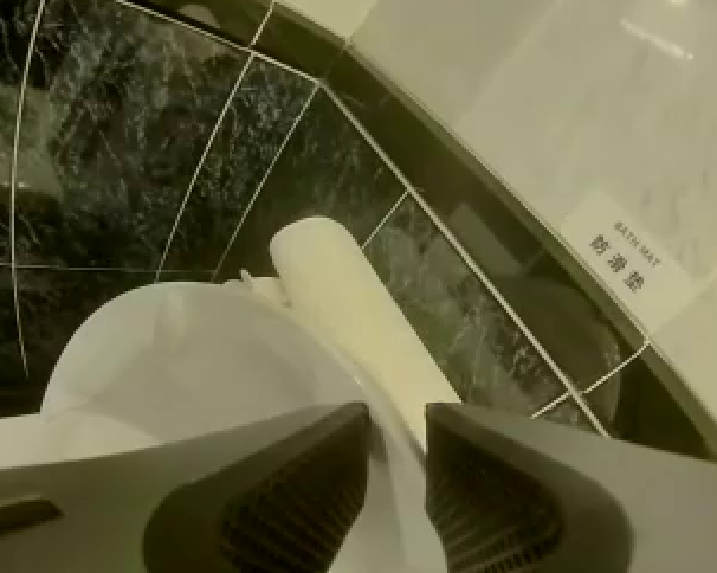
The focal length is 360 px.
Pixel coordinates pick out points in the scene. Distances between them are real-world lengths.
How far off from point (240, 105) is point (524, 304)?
1.323ft

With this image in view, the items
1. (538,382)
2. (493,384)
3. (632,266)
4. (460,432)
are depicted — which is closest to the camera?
(460,432)

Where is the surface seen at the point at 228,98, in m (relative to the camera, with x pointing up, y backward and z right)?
(0.228, -0.395, -0.168)

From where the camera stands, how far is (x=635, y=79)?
18.5cm

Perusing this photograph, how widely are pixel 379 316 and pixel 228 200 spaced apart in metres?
0.36

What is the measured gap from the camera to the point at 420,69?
1.054 feet

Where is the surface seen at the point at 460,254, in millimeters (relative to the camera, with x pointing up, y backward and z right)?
(27, -305, 89)

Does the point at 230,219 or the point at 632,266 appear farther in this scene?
the point at 230,219

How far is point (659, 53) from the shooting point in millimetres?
168

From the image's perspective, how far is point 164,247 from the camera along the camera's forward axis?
0.56 m

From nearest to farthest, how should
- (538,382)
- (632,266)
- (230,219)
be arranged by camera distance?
(632,266) → (538,382) → (230,219)

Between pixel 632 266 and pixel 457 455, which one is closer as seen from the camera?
pixel 457 455

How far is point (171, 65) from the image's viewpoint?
1.076ft

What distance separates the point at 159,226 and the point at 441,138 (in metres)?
0.44

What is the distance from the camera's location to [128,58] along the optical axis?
0.30m

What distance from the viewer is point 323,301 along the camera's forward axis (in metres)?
0.31

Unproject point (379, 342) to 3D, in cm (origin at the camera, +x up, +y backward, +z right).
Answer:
(-4.7, -29.9, 1.7)

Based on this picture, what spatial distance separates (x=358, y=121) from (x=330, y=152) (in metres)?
0.06

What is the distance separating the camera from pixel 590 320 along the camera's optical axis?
0.754ft

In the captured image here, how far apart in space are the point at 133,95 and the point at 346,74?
0.26 meters

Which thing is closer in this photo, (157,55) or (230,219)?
(157,55)

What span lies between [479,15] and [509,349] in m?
0.31

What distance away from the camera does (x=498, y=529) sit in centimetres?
7.7
